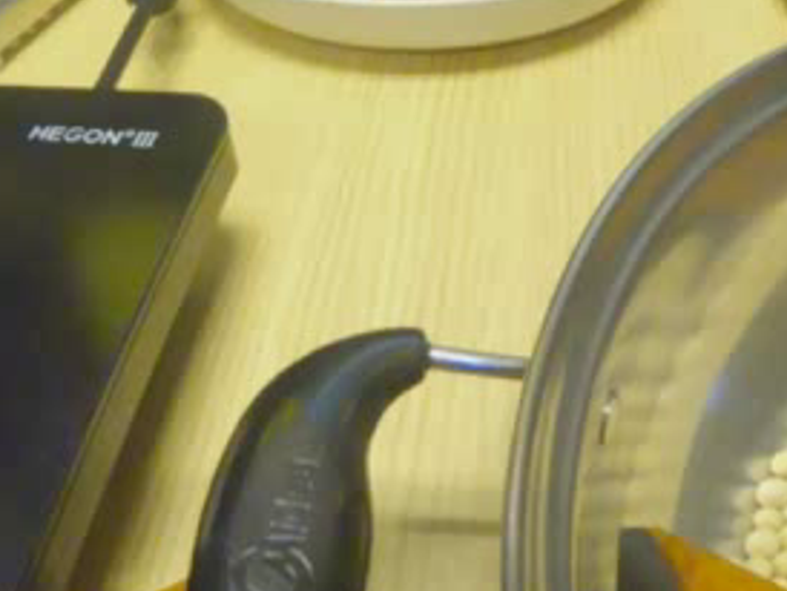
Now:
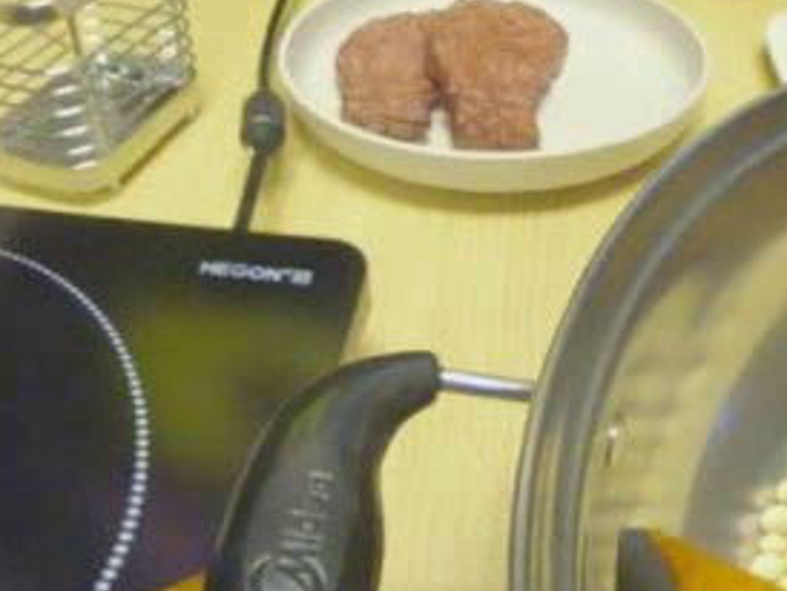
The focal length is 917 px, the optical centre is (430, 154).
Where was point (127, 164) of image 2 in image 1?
[11, 37]
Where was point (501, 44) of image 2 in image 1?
out of view
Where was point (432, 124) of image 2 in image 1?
out of view
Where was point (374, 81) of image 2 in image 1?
out of view
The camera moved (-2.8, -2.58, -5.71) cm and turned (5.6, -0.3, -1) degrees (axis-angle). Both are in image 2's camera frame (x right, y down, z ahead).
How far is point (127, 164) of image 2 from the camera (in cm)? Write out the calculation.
In image 1: (11, 37)
Lens distortion: too large to triangulate
Estimated depth ~ 40.6 cm
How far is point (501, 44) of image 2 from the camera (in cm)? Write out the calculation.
In image 1: out of view, so can't triangulate
Estimated depth ~ 46.7 cm
